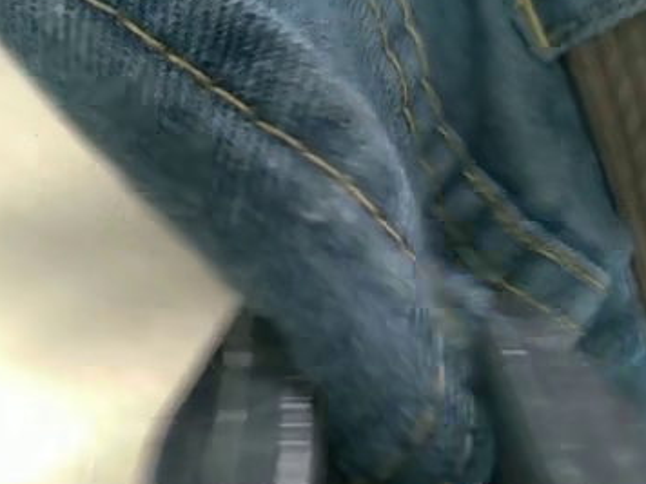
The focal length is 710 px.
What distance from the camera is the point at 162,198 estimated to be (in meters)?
0.063

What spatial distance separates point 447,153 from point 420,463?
0.050m

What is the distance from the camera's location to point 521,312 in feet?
0.329

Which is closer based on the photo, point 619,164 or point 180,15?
point 180,15

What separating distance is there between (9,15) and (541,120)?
67 millimetres

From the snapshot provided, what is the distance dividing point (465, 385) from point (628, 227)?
0.047m

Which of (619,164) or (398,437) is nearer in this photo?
(398,437)

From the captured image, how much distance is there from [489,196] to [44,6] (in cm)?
6.3

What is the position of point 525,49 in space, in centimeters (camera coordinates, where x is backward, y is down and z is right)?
(-9.4, -2.6, 2.7)

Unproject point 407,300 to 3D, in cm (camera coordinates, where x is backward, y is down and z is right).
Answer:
(-6.2, 0.5, 0.7)

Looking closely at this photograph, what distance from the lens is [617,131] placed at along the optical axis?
0.095 m

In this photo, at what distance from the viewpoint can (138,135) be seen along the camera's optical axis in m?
0.061

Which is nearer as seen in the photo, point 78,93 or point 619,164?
point 78,93

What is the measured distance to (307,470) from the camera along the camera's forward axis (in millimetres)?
55

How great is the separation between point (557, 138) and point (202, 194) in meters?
0.057

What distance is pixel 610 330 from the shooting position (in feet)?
0.332

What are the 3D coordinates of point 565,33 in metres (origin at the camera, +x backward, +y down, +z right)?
(-0.091, -0.027, 0.032)

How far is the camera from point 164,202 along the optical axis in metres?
0.063

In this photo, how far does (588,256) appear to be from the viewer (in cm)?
9.9

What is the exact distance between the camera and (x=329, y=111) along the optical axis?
6.1 cm
